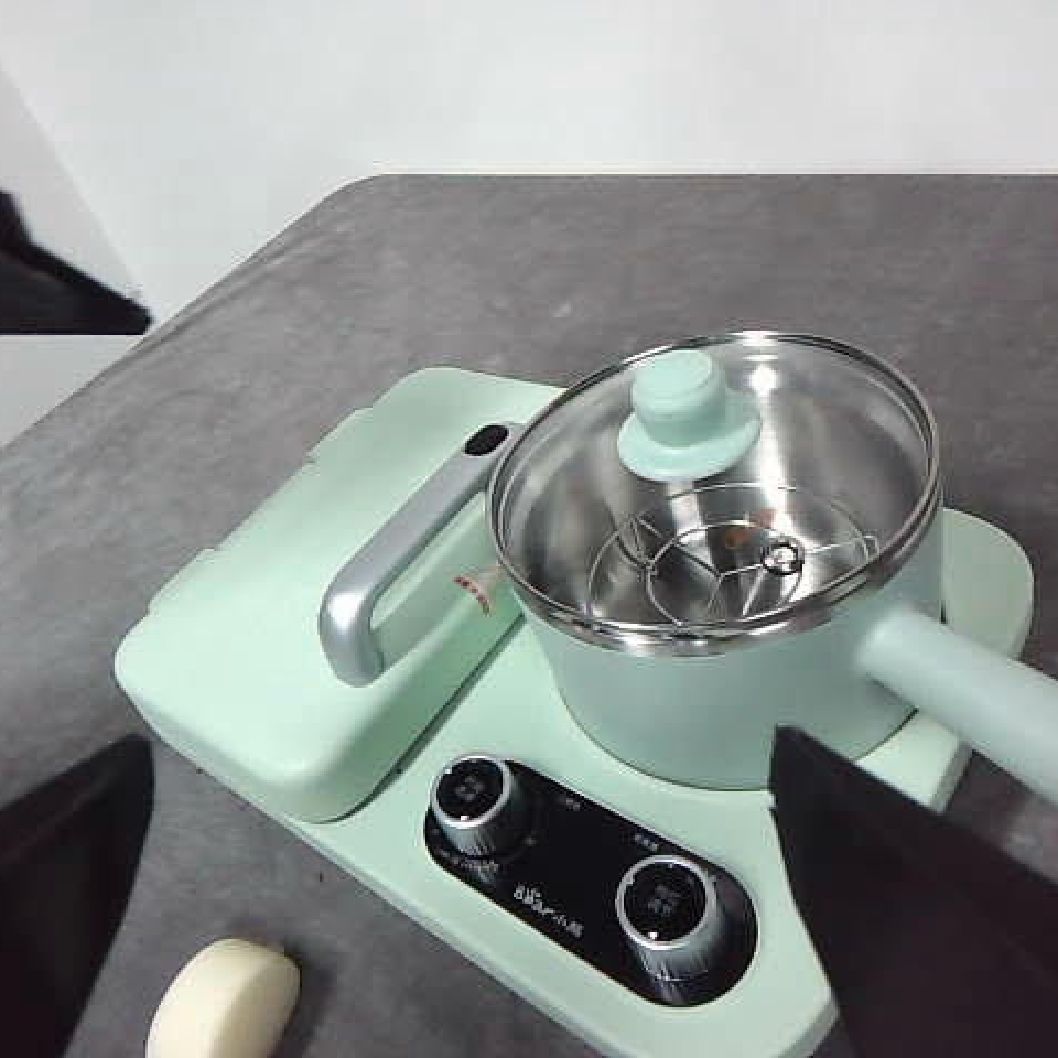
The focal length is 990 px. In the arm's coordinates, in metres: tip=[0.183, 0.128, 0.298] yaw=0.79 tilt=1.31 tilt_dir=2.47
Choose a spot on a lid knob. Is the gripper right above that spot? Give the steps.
Lid knob: pixel (691, 428)
Where the gripper would land: below the picture
Error right in the picture ≈ 0.044 m
Error up in the picture ≈ 0.200 m
Picture right, in the arm's axes = (cos(yaw), sin(yaw)) = (cos(0.79), sin(0.79)) = (0.704, 0.710)
Picture up, in the arm's axes = (-sin(yaw), cos(yaw)) = (-0.710, 0.704)
Move = error right · picture right + error up · picture up = 0.044 · (0.704, 0.710) + 0.200 · (-0.710, 0.704) = (-0.111, 0.172) m
Target = tip + move = (0.183, 0.128) + (-0.111, 0.172) = (0.072, 0.300) m
Length of the move = √((-0.111)² + 0.172²) = 0.205 m
Lined up (within 0.02 m)? 0.205 ≥ 0.02, so no
